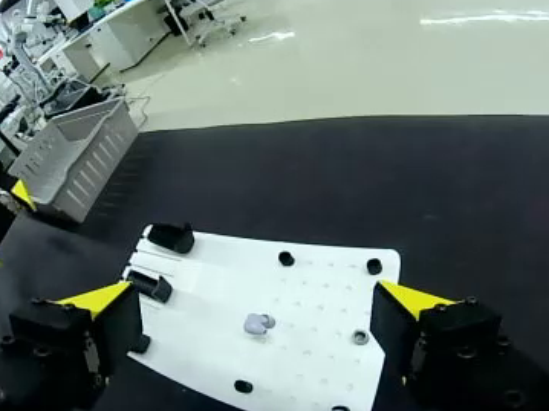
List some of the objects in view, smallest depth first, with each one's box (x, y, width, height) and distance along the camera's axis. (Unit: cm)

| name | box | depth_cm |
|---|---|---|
| gray plastic knob | [243, 313, 32, 23] | 22.8 |
| gray plastic basket | [9, 99, 129, 124] | 44.5 |
| gray cabinet | [89, 0, 79, 70] | 337.7 |

